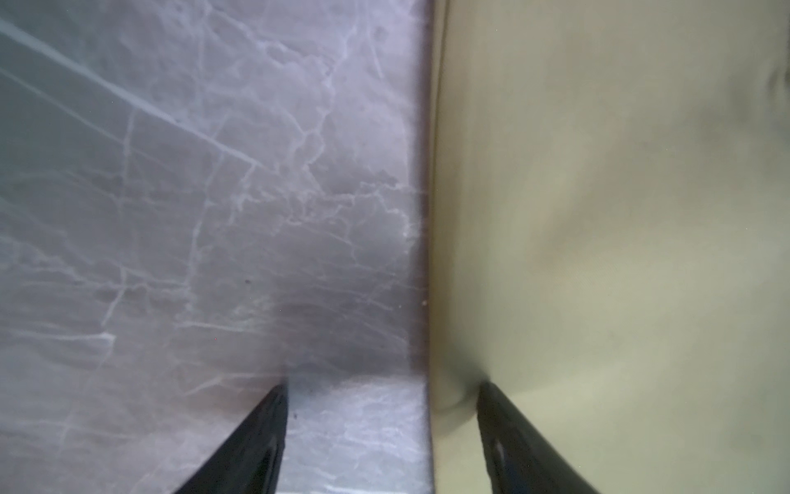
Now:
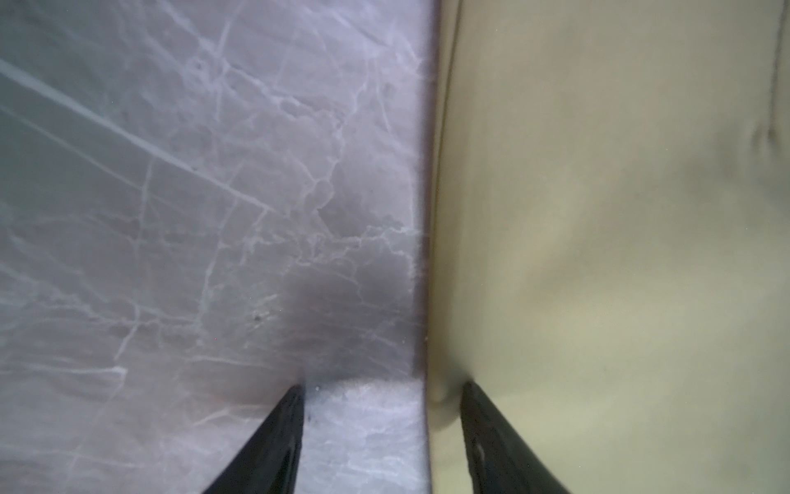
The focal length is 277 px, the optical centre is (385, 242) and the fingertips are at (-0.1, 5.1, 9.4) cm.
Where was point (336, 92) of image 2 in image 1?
[325, 37]
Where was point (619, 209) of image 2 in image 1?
[625, 160]
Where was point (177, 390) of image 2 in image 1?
[167, 357]
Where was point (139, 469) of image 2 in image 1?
[131, 440]
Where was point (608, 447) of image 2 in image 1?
[611, 415]
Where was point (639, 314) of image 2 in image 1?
[644, 273]
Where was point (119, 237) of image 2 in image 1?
[101, 195]
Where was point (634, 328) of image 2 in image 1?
[639, 289]
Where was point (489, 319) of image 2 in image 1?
[488, 281]
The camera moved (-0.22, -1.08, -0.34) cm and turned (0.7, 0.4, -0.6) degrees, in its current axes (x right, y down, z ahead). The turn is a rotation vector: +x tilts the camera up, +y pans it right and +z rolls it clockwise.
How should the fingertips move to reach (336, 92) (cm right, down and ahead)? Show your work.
Match in image 1: (325, 37)
Lens distortion: small
Corrected for the turn = (325, 37) rotated by (-0.7, -0.4, 0.6) degrees = (326, 41)
Disparity in y = 41 - 92 = -51 px
Pixels from centre = 41 - 242 = -201 px
Depth = (focal length * move down - pixels from centre * move ahead) / disparity = (277 * (-1.08) - (-201) * (-0.34)) / (-51) = (-299.16 - 68.34) / (-51) = -367.5 / (-51) = 7.2 cm
Right of the camera ≈ -1.3 cm
Down from the camera ≈ -3.6 cm
Offset = (right, down, depth) - fingertips = (-1.3, -3.6, 7.2) - (-0.1, 5.1, 9.4) = (-1.2, -8.7, -2.2) cm
Between the fingers? no
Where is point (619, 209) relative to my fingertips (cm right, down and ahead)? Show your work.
Match in image 1: (625, 160)
Lens distortion: small
Corrected for the turn = (625, 160) rotated by (-0.7, -0.4, 0.6) degrees = (622, 167)
Disparity in y = 167 - 209 = -42 px
Pixels from centre = 167 - 242 = -75 px
Depth = (focal length * move down - pixels from centre * move ahead) / disparity = (277 * (-1.08) - (-75) * (-0.34)) / (-42) = (-299.16 - 25.5) / (-42) = -324.66 / (-42) = 7.7 cm
Right of the camera = (x - centre x) * depth / focal length = (619 - 385) * 7.7 / 277 = 6.5 cm
Down from the camera = (y - centre y) * depth / focal length = (209 - 242) * 7.7 / 277 = -0.9 cm
Offset = (right, down, depth) - fingertips = (6.5, -0.9, 7.7) - (-0.1, 5.1, 9.4) = (6.6, -6.0, -1.7) cm
Between the fingers? no
